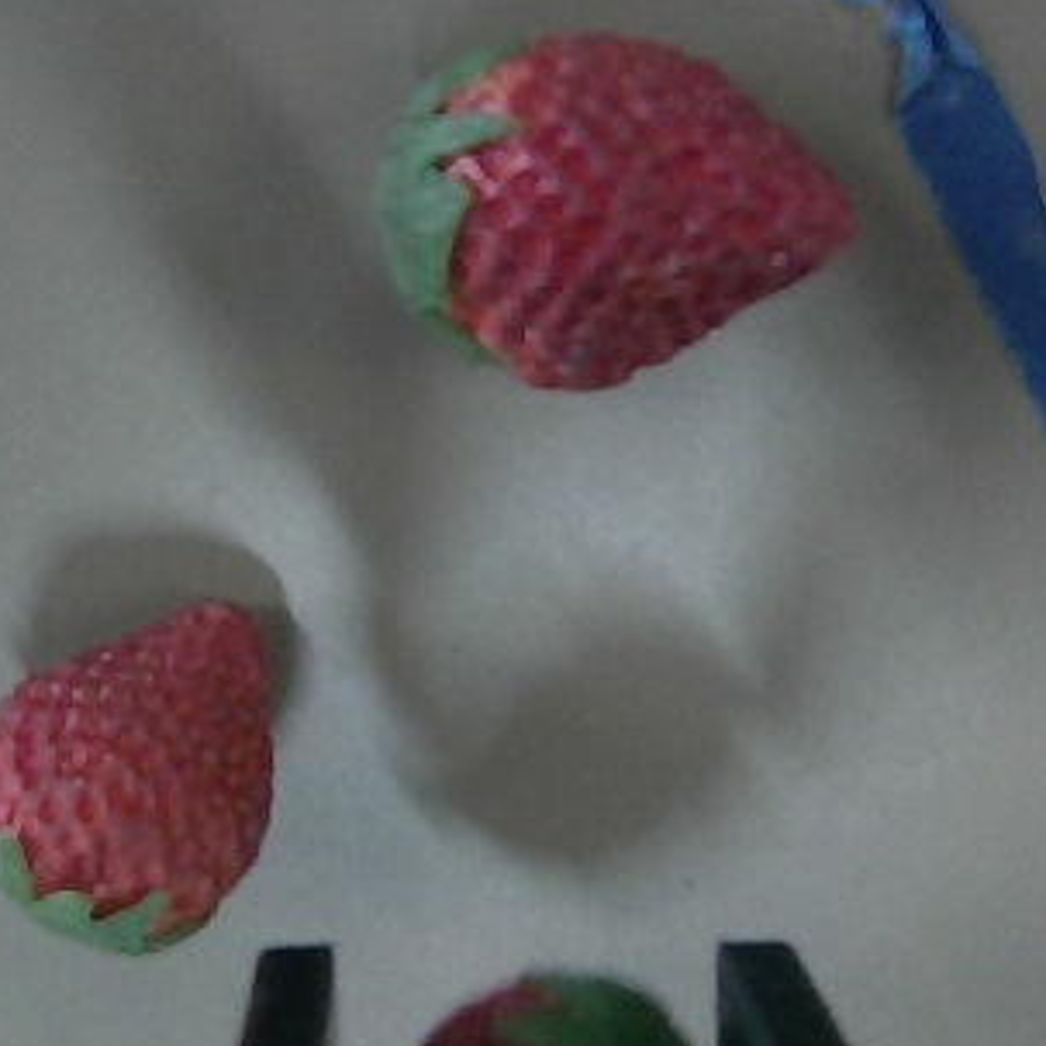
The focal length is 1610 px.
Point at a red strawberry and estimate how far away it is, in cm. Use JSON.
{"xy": [585, 198], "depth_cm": 13.0}
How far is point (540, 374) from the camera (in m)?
0.140
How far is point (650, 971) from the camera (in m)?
0.191
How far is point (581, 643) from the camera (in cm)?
17.5
